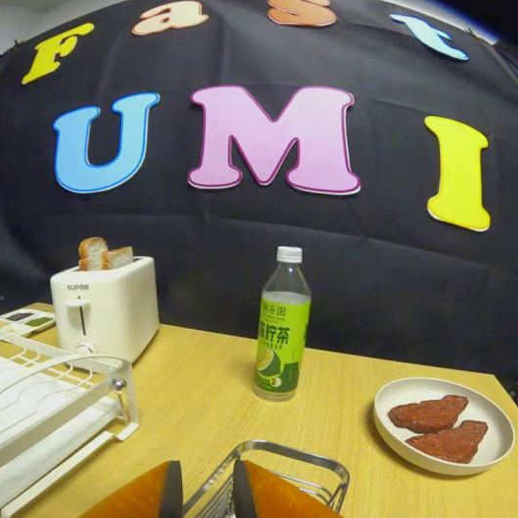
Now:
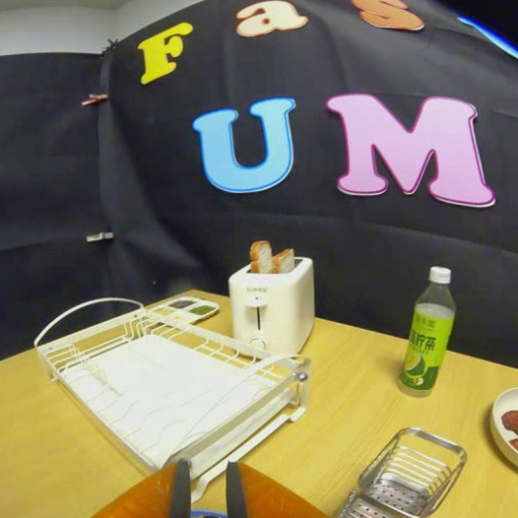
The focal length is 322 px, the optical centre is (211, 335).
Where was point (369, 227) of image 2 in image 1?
[222, 223]
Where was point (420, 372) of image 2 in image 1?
[277, 371]
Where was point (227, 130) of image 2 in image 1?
[86, 128]
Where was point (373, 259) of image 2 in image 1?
[222, 257]
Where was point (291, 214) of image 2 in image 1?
[139, 213]
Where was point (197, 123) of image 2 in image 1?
[58, 122]
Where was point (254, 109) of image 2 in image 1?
[117, 106]
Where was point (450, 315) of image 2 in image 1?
[305, 302]
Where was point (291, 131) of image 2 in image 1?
[148, 126]
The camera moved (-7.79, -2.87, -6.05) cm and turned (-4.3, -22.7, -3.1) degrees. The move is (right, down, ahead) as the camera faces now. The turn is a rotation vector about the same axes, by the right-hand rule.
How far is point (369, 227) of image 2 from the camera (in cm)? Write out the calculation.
In image 1: (222, 223)
Lens distortion: too large to triangulate
Depth ~ 59.3 cm
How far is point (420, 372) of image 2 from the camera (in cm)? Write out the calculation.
In image 1: (277, 371)
Lens distortion: too large to triangulate
Depth ~ 38.2 cm
